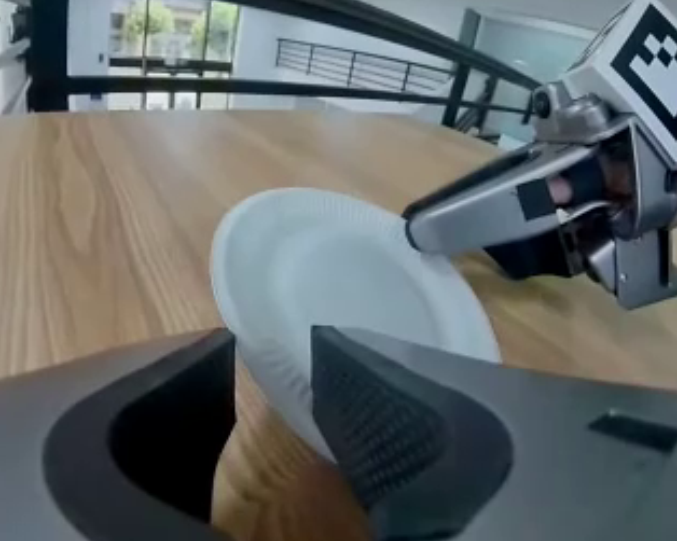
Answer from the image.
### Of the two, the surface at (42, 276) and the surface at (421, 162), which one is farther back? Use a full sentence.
Of the surface at (42, 276) and the surface at (421, 162), the one farther from the camera is the surface at (421, 162).

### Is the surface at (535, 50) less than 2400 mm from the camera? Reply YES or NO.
NO

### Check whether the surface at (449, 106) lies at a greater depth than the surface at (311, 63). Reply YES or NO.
NO

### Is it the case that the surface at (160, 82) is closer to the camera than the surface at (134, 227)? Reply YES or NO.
NO

